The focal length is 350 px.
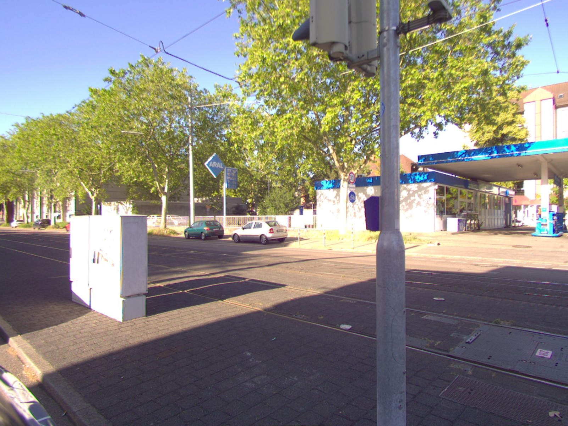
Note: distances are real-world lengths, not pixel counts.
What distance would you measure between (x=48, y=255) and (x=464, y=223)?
2360cm

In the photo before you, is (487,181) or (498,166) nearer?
(498,166)

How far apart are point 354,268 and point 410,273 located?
1.49 meters

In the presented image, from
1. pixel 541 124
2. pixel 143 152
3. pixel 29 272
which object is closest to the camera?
pixel 29 272

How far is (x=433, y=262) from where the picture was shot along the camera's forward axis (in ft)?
37.3

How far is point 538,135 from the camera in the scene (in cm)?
4818

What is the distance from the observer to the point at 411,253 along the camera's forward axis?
15283mm

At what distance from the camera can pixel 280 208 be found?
108 ft

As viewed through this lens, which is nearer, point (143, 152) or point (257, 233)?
point (257, 233)

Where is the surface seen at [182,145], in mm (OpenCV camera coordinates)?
(-9426, -6101, 33312)

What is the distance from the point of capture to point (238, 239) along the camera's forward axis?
2317cm

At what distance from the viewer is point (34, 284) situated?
770 centimetres

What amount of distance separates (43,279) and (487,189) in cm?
3384

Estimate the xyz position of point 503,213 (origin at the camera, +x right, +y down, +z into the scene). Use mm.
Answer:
(23349, 11, 36895)

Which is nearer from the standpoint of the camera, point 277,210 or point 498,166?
point 498,166

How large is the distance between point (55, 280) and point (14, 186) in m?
67.4

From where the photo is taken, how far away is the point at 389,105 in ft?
6.04

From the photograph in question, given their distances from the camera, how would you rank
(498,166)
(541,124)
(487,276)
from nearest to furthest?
(487,276)
(498,166)
(541,124)

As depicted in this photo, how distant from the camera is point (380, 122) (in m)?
1.86

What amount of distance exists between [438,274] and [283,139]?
43.2ft

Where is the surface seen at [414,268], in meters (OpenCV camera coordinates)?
(3.46, 1.43, 9.25)

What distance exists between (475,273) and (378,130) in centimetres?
779

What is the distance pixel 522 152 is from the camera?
1895cm
